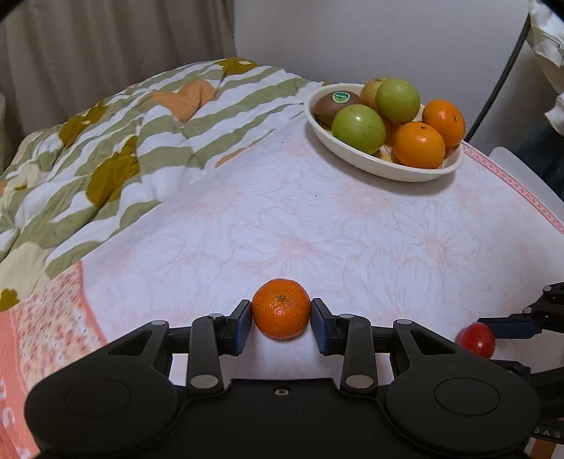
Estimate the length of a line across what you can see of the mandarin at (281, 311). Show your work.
True span ≈ 3.6 cm
Opposite edges: (281, 278), (281, 340)
Span in pixels = 340 - 278 = 62 px
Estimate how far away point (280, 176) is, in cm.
24.7
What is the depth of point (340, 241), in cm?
20.8
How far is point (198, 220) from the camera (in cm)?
21.7
